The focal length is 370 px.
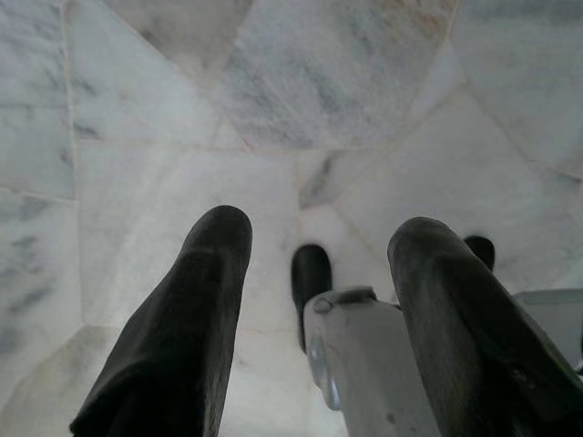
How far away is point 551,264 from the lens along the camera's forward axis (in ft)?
2.171

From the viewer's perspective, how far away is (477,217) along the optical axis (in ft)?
2.132

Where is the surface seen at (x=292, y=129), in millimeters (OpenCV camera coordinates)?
(-6, -154, 623)

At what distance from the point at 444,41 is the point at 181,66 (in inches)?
17.49

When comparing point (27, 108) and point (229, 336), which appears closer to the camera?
point (229, 336)

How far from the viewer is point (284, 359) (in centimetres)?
65.5

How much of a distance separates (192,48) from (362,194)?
1.229 feet

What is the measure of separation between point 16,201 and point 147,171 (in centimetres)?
23.2

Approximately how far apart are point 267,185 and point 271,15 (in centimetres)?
28.3

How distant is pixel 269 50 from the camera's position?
0.610 meters

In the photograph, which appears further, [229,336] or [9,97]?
[9,97]

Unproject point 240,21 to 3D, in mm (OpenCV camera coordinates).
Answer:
(-94, -331, 604)

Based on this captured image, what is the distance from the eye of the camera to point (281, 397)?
660 millimetres

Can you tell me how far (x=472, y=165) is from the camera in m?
0.641

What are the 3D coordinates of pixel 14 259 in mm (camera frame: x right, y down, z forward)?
(-493, 68, 636)

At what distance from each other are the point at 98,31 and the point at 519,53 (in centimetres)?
71.0

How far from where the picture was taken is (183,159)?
2.048 ft

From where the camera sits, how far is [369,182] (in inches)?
25.07

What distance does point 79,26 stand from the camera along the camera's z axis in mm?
598

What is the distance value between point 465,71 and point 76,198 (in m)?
0.703
